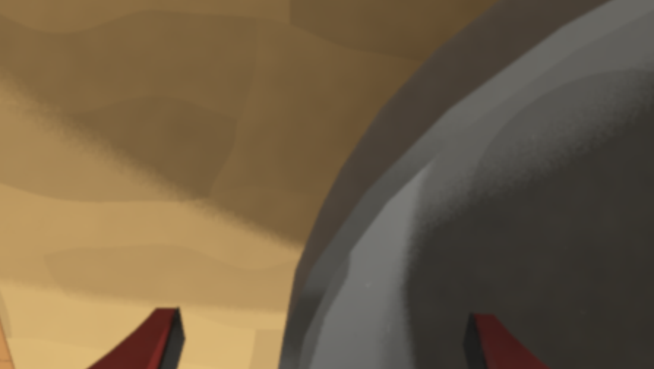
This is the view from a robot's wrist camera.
**camera to the bowl at (566, 215) distance pls
Measure in m. Just the number.**
0.147

**Estimate the distance from the camera to point (346, 35). Measure in m. Just the number.**
0.123

**Along the viewing direction, how far away is point (249, 281), in m? Just the number.**
0.162

**hey which is further back, point (125, 292) or point (322, 54)**
point (125, 292)

